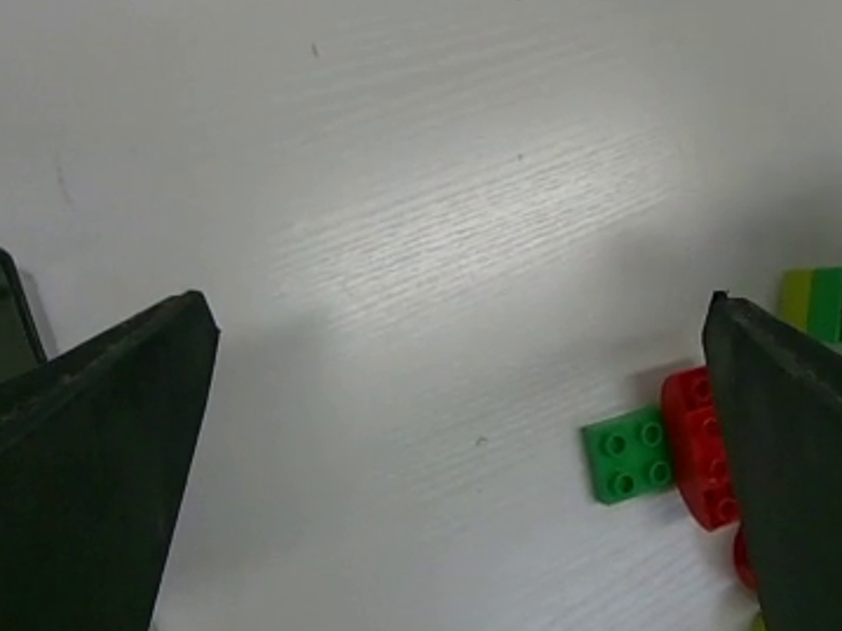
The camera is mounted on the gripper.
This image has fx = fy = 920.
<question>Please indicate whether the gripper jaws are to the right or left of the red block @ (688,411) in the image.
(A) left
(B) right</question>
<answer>A</answer>
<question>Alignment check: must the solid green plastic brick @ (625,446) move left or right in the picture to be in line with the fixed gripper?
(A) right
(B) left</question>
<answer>B</answer>
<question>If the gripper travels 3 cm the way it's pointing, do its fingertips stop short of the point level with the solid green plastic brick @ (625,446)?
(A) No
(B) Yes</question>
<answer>B</answer>
